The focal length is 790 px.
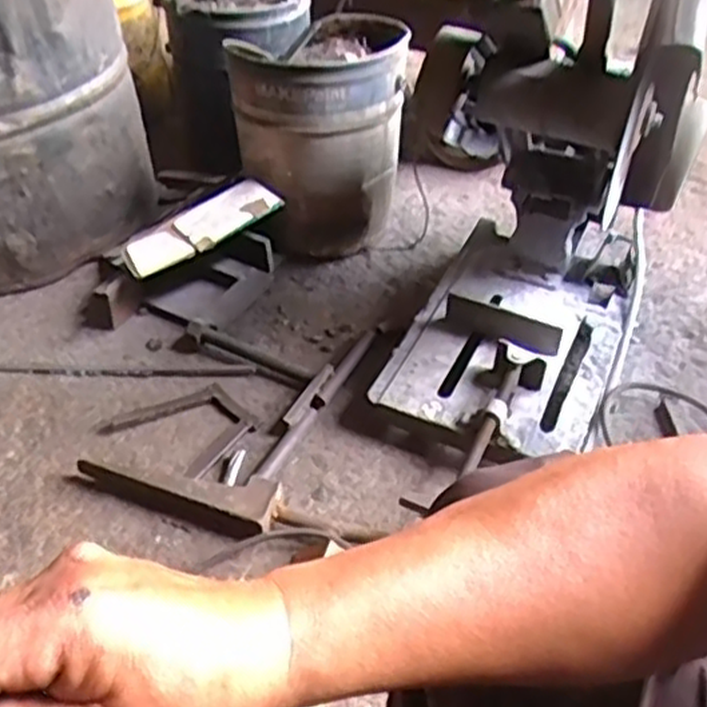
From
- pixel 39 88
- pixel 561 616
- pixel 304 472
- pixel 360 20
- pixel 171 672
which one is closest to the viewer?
pixel 171 672

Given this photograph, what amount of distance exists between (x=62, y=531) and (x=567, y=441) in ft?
2.204

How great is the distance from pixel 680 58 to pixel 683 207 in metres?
0.803

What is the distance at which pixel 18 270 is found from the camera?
1330 millimetres

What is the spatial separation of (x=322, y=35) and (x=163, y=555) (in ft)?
2.974

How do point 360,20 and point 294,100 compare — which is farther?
point 360,20

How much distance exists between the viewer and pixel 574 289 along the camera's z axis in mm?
1256

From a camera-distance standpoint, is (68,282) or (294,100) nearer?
(294,100)

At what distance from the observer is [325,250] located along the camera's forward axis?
141.1 centimetres

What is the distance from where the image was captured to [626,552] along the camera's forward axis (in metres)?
0.325

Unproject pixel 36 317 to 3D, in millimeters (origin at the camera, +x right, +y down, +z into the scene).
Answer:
(-526, -60, 1314)

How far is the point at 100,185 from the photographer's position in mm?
1360

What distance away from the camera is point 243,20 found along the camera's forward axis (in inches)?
53.20

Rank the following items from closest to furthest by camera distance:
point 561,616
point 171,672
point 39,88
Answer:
point 171,672 < point 561,616 < point 39,88

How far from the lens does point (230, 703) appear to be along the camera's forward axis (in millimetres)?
278

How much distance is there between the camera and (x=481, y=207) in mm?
1530

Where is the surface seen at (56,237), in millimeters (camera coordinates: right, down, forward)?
(-503, -197, 1342)

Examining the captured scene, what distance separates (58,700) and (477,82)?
0.957 metres

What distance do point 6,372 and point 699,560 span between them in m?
1.128

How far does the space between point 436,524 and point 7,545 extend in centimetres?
82.4

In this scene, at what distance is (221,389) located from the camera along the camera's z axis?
1.184m

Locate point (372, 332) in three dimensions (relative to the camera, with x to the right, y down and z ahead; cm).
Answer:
(3.0, -3.5, 127.5)

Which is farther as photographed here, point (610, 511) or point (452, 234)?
point (452, 234)
